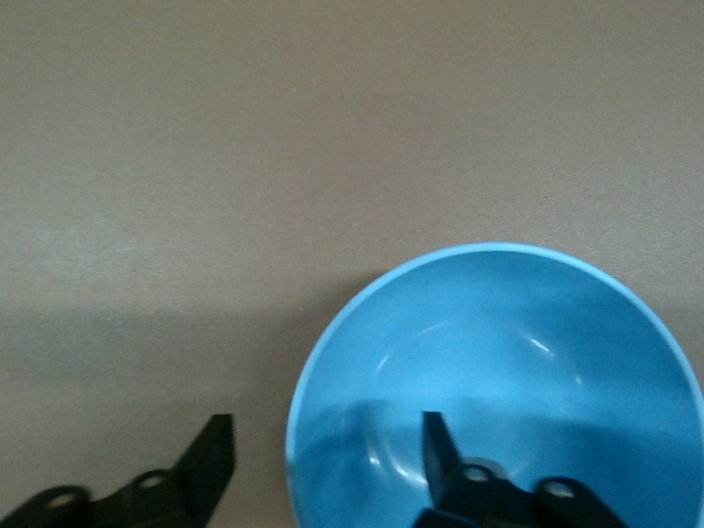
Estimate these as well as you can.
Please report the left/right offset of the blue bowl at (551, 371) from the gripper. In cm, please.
9.1 centimeters to the right.
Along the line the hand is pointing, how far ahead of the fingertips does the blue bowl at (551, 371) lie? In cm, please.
Approx. 1.2 centimeters.
